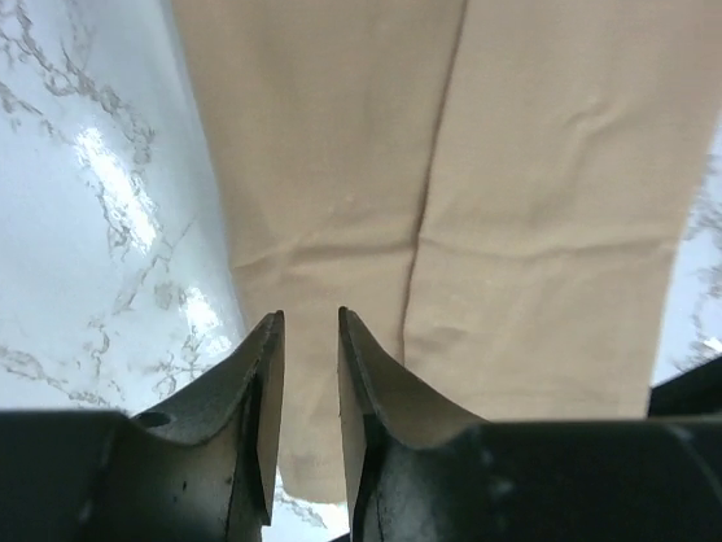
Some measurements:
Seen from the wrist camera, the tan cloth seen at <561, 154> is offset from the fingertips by 4.1 in to the right.
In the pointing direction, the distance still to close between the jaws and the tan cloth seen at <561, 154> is 3.5 in.
